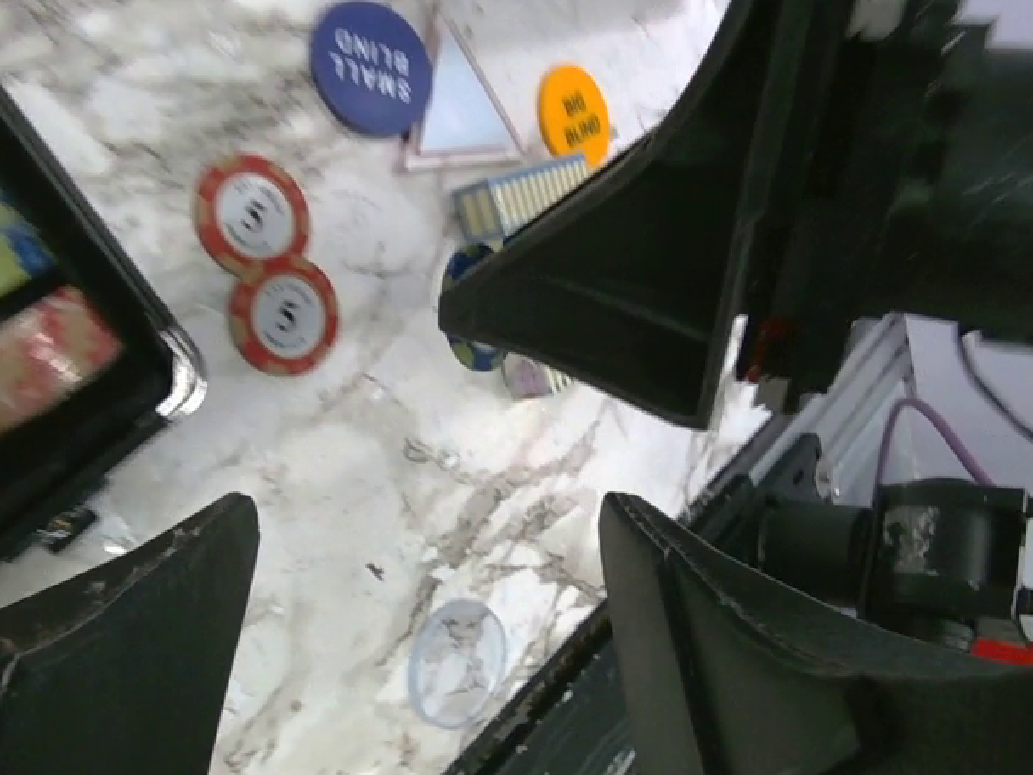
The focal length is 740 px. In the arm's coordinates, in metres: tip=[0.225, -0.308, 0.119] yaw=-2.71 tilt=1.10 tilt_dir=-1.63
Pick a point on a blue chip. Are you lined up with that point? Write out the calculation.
Blue chip: at (367, 50)
Spot straight below the gripper: (200, 485)
Error right in the picture ~ 0.053 m
Error up in the picture ~ 0.152 m
Picture right, in the arm's axes = (cos(yaw), sin(yaw)) = (cos(-2.71), sin(-2.71)) = (-0.908, -0.418)
Picture up, in the arm's axes = (-sin(yaw), cos(yaw)) = (0.418, -0.908)
Move = error right * picture right + error up * picture up = 0.053 * (-0.908, -0.418) + 0.152 * (0.418, -0.908) = (0.015, -0.160) m
Target = tip + move = (0.225, -0.308) + (0.015, -0.160) = (0.240, -0.468) m
Distance to move = sqrt(0.015**2 + (-0.160)**2) = 0.161 m
Lined up (within 0.02 m)? 0.161 >= 0.02, so no
